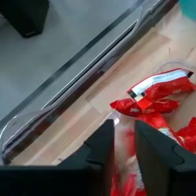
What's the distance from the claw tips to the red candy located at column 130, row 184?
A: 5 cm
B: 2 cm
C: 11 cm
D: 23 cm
C
